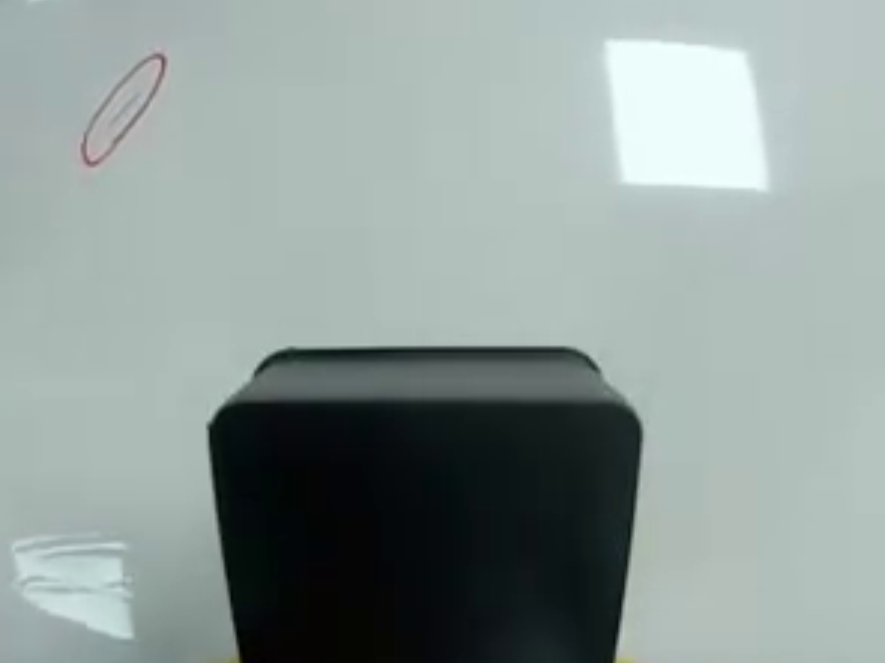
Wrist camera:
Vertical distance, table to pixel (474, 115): 0.00 m
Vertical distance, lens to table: 0.18 m
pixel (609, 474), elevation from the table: 0.11 m
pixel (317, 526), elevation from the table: 0.12 m
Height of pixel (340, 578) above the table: 0.11 m
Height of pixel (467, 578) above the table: 0.11 m
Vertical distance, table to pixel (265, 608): 0.11 m
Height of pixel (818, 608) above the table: 0.00 m
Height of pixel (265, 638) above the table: 0.11 m
